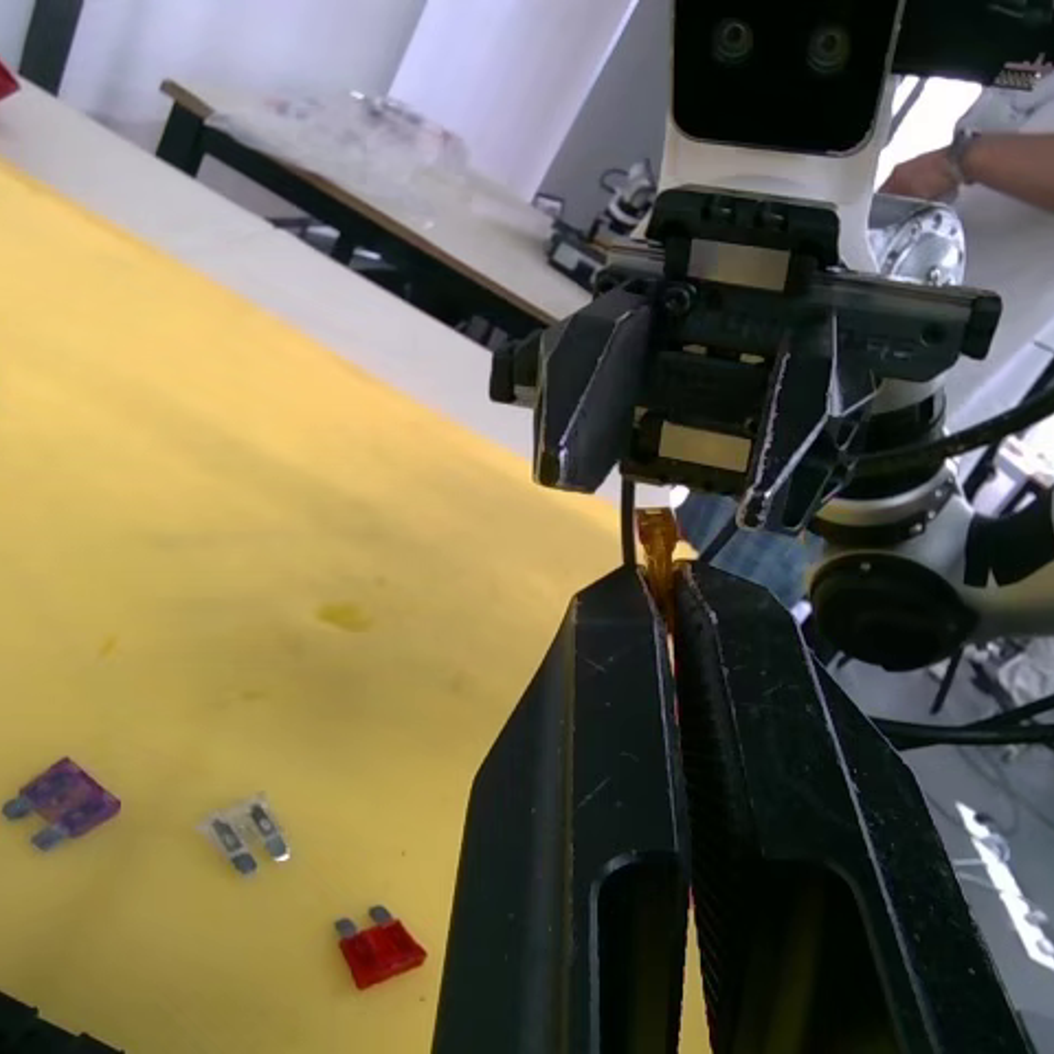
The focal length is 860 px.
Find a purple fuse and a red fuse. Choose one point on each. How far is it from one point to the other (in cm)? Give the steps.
Purple fuse: at (62, 795), depth ≈ 19.5 cm
Red fuse: at (380, 954), depth ≈ 19.9 cm
Offset in the image plane ≈ 8.2 cm
Depth offset = 19.9 − 19.5 = 0.4 cm
Straight-line distance = √(offset in the image plane² + depth offset²) = √(8.2² + 0.4²) = 8.2 cm
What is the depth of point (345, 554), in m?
0.339
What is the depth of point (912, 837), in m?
0.060
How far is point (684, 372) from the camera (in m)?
0.174
